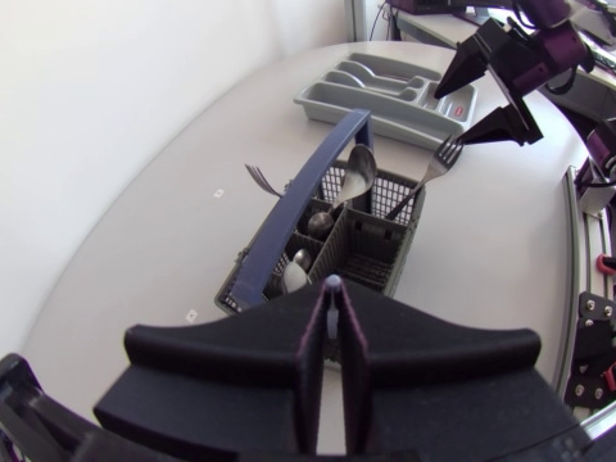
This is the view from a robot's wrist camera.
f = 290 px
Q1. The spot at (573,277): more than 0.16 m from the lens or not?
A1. yes

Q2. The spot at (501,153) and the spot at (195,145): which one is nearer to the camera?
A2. the spot at (501,153)

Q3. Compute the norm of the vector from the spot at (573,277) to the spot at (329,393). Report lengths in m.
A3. about 0.389 m

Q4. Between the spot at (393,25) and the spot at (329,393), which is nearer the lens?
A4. the spot at (329,393)

